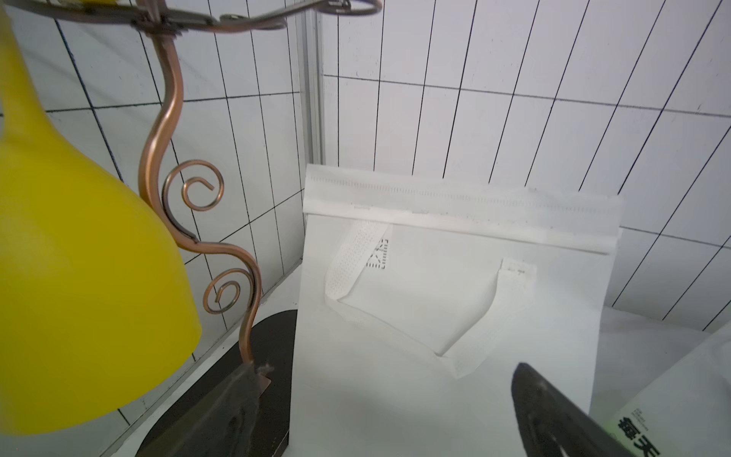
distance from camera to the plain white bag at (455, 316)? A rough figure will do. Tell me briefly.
Roughly 19 cm.

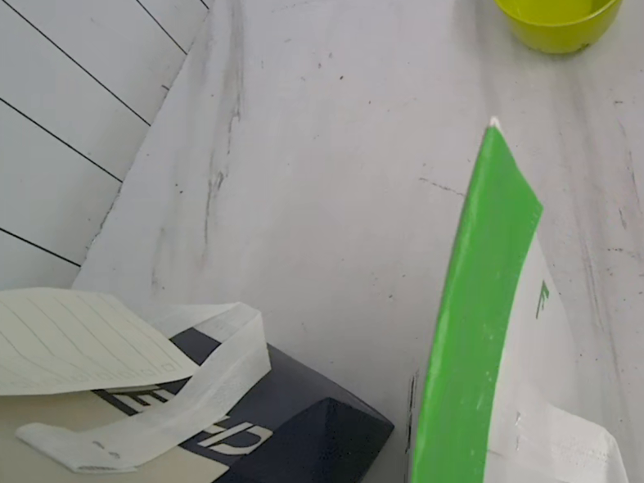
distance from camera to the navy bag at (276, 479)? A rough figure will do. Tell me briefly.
Roughly 26 cm.

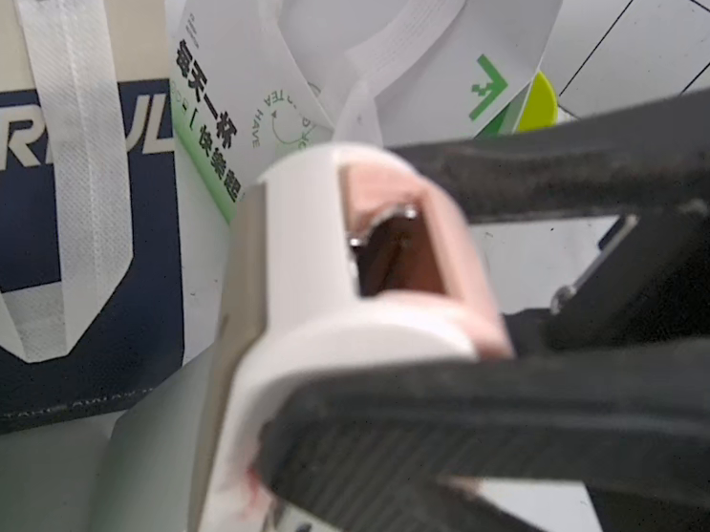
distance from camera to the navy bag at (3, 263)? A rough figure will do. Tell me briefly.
Roughly 20 cm.

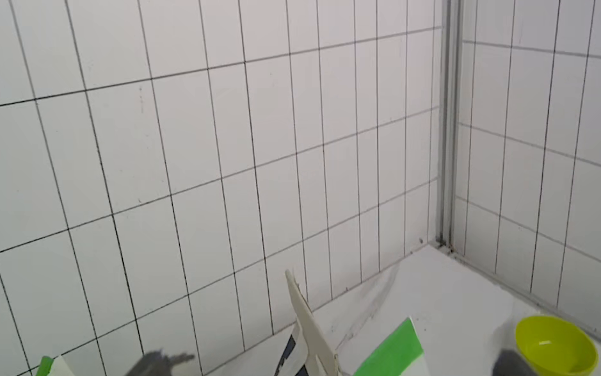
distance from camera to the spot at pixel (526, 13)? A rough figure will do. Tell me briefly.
Roughly 70 cm.

